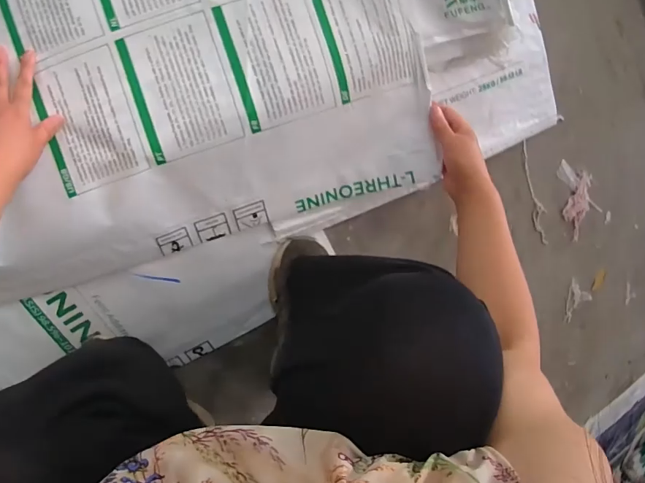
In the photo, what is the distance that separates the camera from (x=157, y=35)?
46.3 cm

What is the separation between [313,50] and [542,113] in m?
0.44

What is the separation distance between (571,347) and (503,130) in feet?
2.27

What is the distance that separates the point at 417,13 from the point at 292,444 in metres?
0.52

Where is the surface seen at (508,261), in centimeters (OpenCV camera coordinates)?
(21.0, 2.5, 47.6)

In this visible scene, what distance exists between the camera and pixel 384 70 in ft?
1.81

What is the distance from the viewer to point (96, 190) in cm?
49.9

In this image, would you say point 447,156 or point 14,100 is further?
point 447,156

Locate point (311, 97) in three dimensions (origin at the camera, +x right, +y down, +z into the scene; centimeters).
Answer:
(-0.9, -17.6, 53.5)

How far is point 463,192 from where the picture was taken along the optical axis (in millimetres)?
538

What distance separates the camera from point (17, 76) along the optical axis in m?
0.41

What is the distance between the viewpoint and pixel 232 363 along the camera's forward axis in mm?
700

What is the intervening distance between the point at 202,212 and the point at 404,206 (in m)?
0.30

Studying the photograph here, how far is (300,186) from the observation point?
1.979 feet

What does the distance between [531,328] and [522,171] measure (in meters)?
0.38

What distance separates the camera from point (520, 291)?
464 millimetres

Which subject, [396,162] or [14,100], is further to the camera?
[396,162]

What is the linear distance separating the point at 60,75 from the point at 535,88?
721 millimetres

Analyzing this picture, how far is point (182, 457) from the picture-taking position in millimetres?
266

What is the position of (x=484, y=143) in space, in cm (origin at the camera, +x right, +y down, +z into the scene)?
(27.1, -15.1, 69.2)
